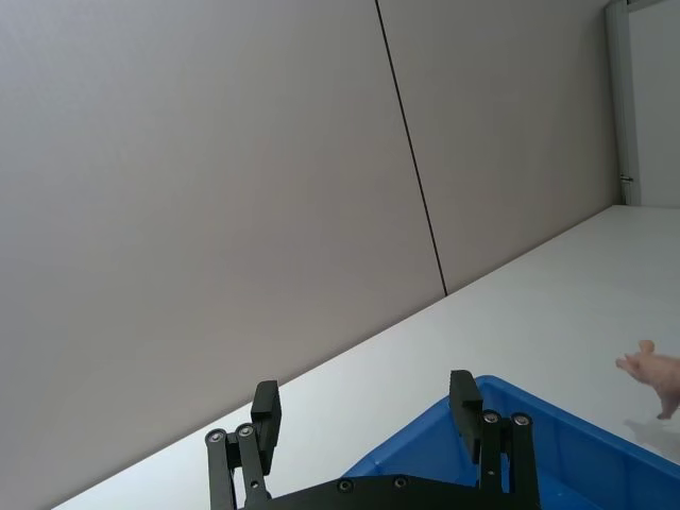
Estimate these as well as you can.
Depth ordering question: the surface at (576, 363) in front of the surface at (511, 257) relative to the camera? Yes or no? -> Yes.
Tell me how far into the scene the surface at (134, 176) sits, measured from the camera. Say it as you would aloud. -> Forty-three centimetres.
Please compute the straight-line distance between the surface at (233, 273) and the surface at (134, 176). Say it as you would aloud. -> Fifteen centimetres.
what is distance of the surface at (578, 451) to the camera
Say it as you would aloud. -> Twenty-eight centimetres.
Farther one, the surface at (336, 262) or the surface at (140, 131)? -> The surface at (336, 262).
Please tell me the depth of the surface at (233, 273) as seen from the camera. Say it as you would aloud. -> Forty-nine centimetres.
